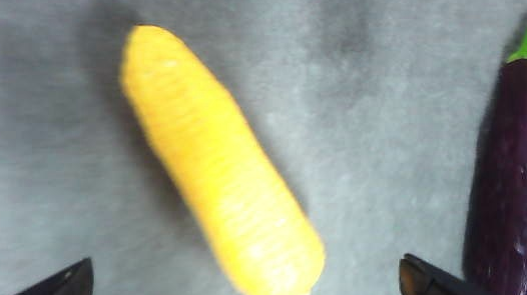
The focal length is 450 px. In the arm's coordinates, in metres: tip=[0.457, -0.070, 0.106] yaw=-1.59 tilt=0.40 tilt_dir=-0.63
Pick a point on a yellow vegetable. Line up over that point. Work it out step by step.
Yellow vegetable: at (266, 244)
Spot straight below the gripper: (210, 235)
Gap right in the image ≈ 0.022 m
Gap up in the image ≈ -0.003 m
Image right, in the arm's axes = (cos(yaw), sin(yaw)) = (cos(-1.59), sin(-1.59)) = (-0.019, -1.000)
Image up, in the arm's axes = (-sin(yaw), cos(yaw)) = (1.000, -0.019)
Move = gap right × image right + gap up × image up = 0.022 × (-0.019, -1.000) + (-0.003) × (1.000, -0.019) = (-0.003, -0.022) m
Target = tip + move = (0.457, -0.070) + (-0.003, -0.022) = (0.454, -0.092) m
Distance to move = √((-0.003)² + (-0.022)²) = 0.022 m
Already lined up (within 0.02 m)? 0.022 ≥ 0.02, so no
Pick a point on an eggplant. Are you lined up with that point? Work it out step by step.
Eggplant: at (513, 241)
Spot straight below the gripper: (210, 235)
Gap right in the image ≈ 0.155 m
Gap up in the image ≈ -0.009 m
Image right, in the arm's axes = (cos(yaw), sin(yaw)) = (cos(-1.59), sin(-1.59)) = (-0.019, -1.000)
Image up, in the arm's axes = (-sin(yaw), cos(yaw)) = (1.000, -0.019)
Move = gap right × image right + gap up × image up = 0.155 × (-0.019, -1.000) + (-0.009) × (1.000, -0.019) = (-0.012, -0.155) m
Target = tip + move = (0.457, -0.070) + (-0.012, -0.155) = (0.445, -0.225) m
Distance to move = √((-0.012)² + (-0.155)²) = 0.155 m
Lined up (within 0.02 m)? 0.155 ≥ 0.02, so no
